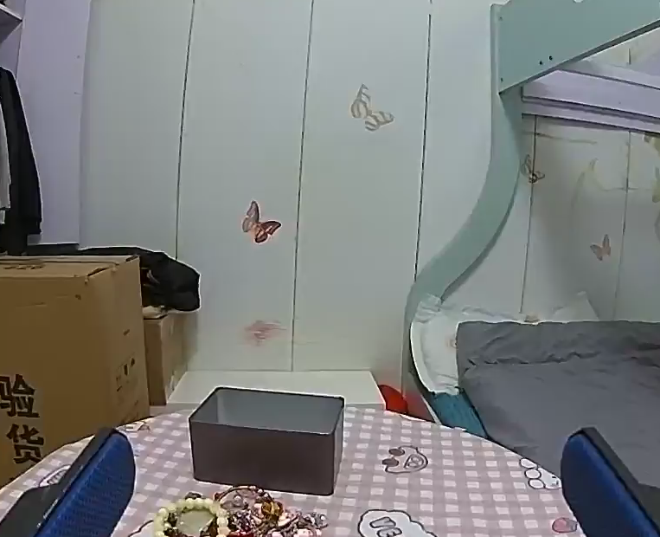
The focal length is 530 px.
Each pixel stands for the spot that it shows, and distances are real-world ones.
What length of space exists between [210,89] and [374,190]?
2.069 feet

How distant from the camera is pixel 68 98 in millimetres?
1549

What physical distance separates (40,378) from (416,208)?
123.9cm

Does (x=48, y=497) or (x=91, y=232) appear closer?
(x=48, y=497)

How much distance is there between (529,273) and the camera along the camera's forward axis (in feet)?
5.85

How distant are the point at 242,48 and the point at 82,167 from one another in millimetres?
662

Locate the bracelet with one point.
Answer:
(190, 527)

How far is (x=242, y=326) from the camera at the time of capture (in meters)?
1.76

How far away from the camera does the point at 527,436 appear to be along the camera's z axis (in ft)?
3.40

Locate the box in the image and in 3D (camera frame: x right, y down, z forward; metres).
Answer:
(265,436), at (-0.060, 0.156, 0.479)

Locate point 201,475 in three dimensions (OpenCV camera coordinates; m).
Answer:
(-0.128, 0.205, 0.494)

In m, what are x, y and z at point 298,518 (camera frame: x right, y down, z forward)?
(-0.028, 0.213, 0.423)

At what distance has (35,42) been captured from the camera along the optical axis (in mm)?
1484

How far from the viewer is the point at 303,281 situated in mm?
1752

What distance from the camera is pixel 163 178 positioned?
65.86 inches

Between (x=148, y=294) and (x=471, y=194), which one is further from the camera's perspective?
(x=471, y=194)

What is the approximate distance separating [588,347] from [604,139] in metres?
0.80

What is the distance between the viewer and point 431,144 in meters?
1.71

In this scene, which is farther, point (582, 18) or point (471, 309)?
point (471, 309)
